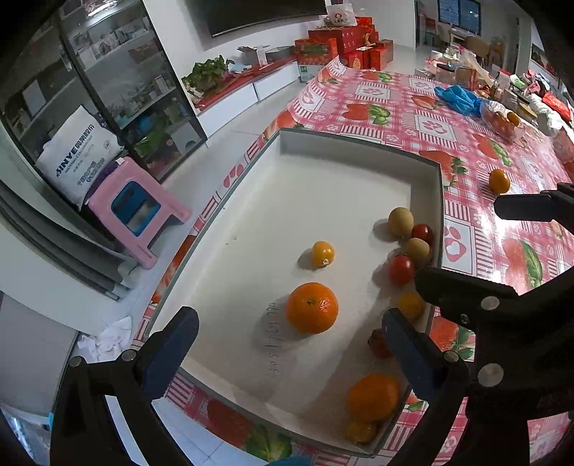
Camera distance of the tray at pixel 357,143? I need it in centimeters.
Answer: 23.7 cm.
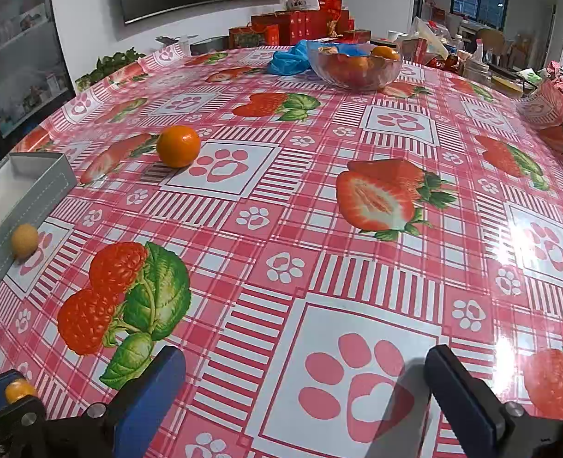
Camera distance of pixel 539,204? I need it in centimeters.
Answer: 16.7 cm.
